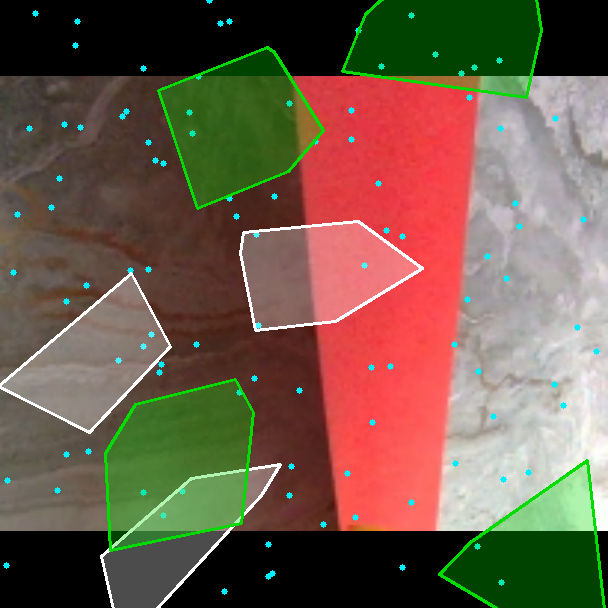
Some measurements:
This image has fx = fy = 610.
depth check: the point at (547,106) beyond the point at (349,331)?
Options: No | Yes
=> Yes
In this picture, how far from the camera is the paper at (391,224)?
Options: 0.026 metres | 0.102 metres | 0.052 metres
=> 0.102 metres
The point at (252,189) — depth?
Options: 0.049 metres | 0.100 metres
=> 0.100 metres
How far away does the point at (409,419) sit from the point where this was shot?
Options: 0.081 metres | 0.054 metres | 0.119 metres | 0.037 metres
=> 0.119 metres
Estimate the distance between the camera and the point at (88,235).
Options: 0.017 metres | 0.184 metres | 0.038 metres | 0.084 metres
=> 0.084 metres
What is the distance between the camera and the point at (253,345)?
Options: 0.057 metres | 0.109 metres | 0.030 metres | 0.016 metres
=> 0.109 metres
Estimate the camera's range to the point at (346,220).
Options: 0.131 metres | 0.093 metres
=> 0.093 metres
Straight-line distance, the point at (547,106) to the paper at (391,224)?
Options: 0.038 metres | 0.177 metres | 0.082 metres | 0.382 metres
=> 0.082 metres
